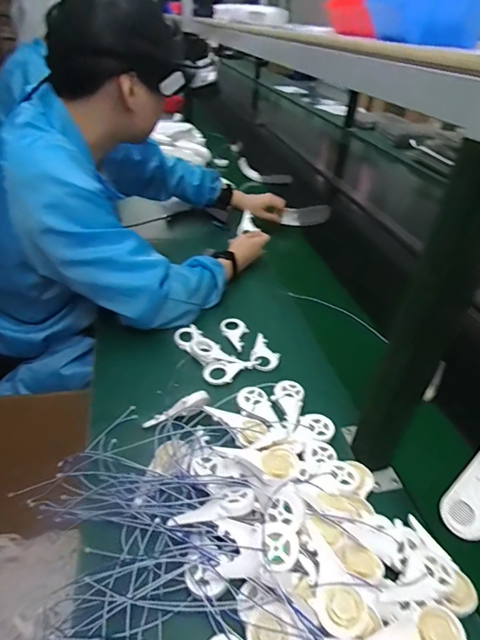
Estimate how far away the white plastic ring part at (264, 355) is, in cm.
70.1
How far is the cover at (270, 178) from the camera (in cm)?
151.4
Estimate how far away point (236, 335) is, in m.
0.731
